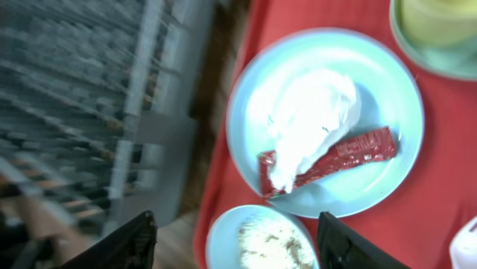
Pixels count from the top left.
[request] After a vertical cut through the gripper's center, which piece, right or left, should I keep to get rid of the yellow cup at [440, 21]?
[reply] left
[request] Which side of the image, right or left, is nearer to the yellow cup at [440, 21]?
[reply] right
